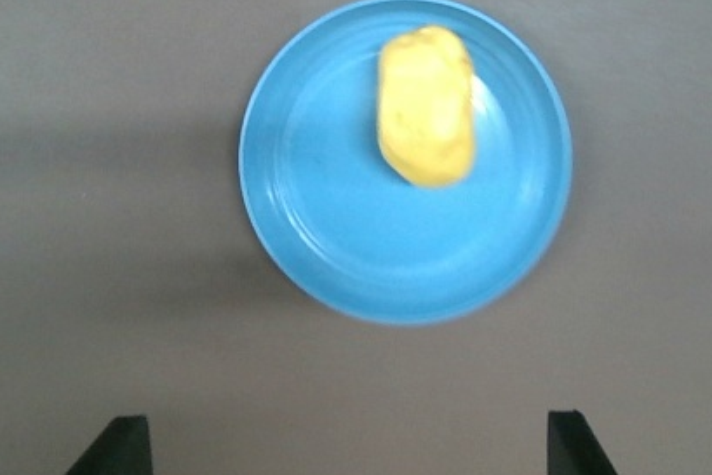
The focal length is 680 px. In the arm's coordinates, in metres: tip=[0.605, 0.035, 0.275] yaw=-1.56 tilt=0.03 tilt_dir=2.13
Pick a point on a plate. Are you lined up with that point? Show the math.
Plate: at (383, 247)
Where the gripper would land: (382, 222)
Offset right in the picture ≈ 0.001 m
Offset up in the picture ≈ -0.016 m
Picture right, in the arm's axes = (cos(yaw), sin(yaw)) = (cos(-1.56), sin(-1.56)) = (0.011, -1.000)
Picture up, in the arm's axes = (-sin(yaw), cos(yaw)) = (1.000, 0.011)
Move = offset right × picture right + offset up × picture up = 0.001 × (0.011, -1.000) + (-0.016) × (1.000, 0.011) = (-0.016, -0.001) m
Target = tip + move = (0.605, 0.035) + (-0.016, -0.001) = (0.589, 0.034) m
Distance to move = √((-0.016)² + (-0.001)²) = 0.016 m
Lined up (within 0.02 m)? 0.016 < 0.02, so yes
